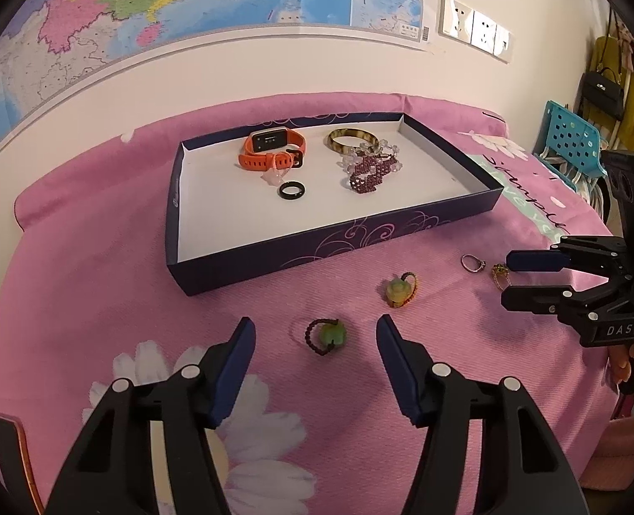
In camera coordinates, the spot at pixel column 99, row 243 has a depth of 17.5 cm.
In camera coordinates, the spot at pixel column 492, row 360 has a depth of 12.5 cm.
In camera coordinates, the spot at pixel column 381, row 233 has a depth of 17.6 cm.
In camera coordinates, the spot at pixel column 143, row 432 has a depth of 5.2 cm.
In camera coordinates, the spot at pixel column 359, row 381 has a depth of 12.1 cm.
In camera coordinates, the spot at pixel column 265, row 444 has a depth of 9.7 cm.
